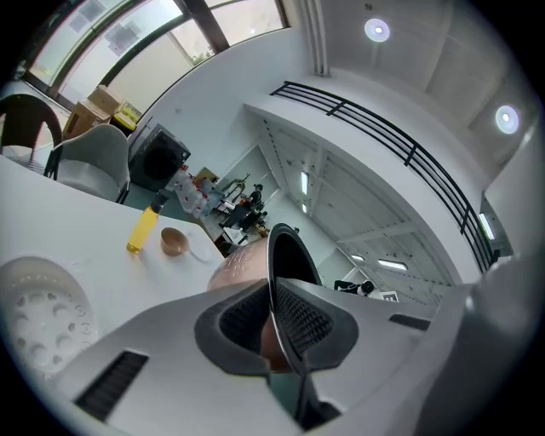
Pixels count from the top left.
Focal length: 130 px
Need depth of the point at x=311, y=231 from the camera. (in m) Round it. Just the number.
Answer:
6.3
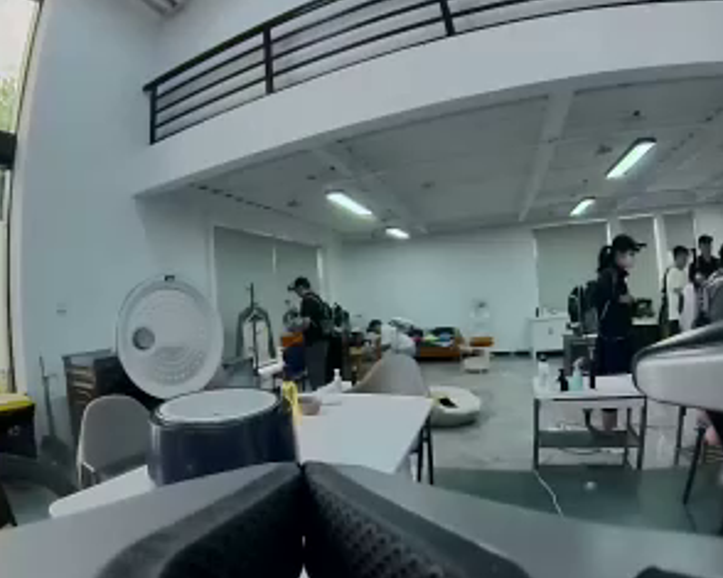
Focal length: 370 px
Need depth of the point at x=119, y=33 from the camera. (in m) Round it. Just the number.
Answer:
3.4
